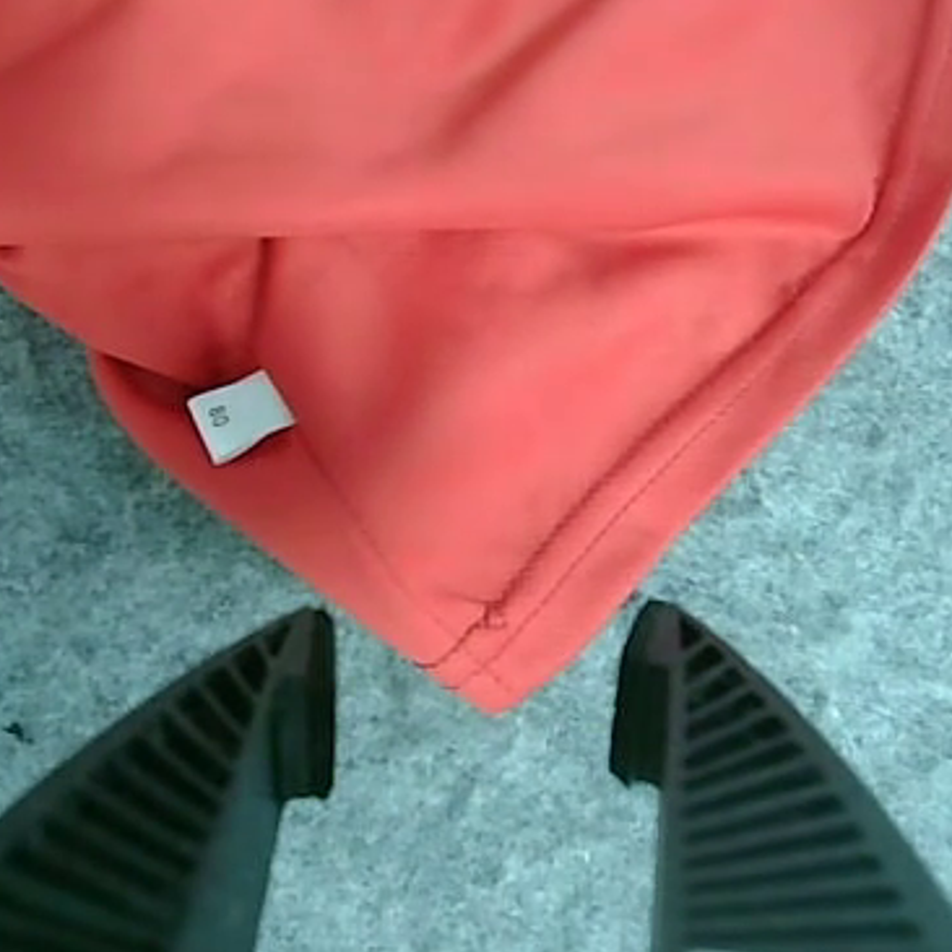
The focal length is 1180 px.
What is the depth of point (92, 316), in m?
0.197
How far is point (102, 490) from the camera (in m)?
0.217
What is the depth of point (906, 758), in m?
0.218
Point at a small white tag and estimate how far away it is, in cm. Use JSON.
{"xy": [240, 414], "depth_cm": 19.4}
